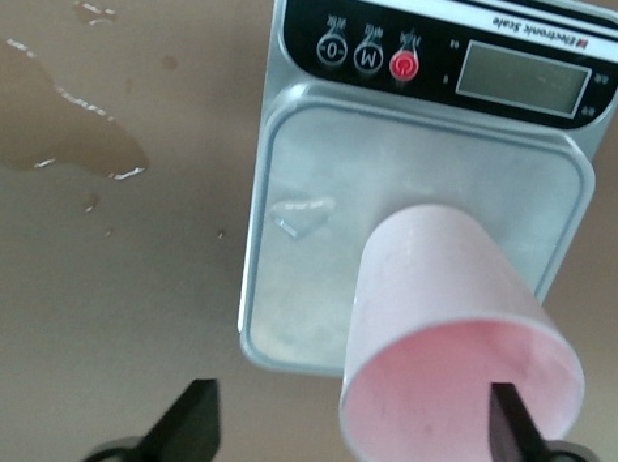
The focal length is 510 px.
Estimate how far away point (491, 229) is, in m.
0.236
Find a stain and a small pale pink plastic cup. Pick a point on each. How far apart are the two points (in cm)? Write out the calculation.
Stain: at (24, 119), depth ≈ 22.6 cm
Small pale pink plastic cup: at (448, 321), depth ≈ 15.9 cm
Offset in the image plane ≈ 19.8 cm
Depth offset = 22.6 − 15.9 = 6.7 cm
Distance = √(offset in the image plane² + depth offset²) = √(19.8² + 6.7²) = 20.9 cm
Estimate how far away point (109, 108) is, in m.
0.227
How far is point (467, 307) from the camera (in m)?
0.162
